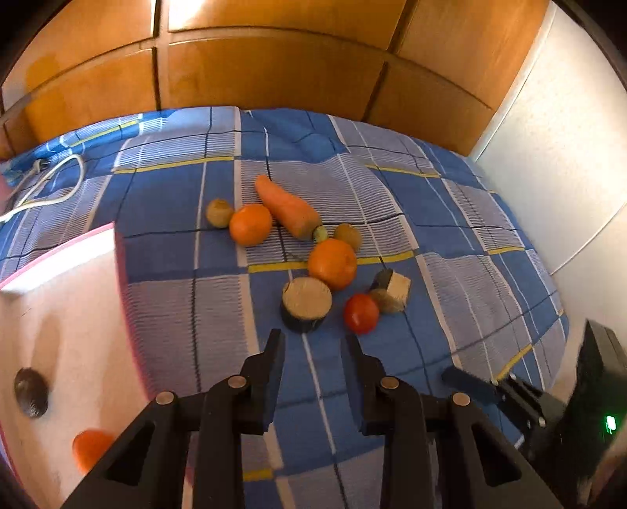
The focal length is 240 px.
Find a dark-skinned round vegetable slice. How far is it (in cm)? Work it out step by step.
Location: (307, 304)
Edges: (306, 277), (306, 332)
Size in pixels = 332 - 277 = 55 px
Real size ~ 3.9 cm
Depth = focal length * real size / size in pixels = 240 * 3.9 / 55 = 17.0 cm
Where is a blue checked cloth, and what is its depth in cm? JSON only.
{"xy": [451, 219], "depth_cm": 30.1}
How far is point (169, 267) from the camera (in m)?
0.175
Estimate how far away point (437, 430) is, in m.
0.063
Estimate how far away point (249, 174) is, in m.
0.251
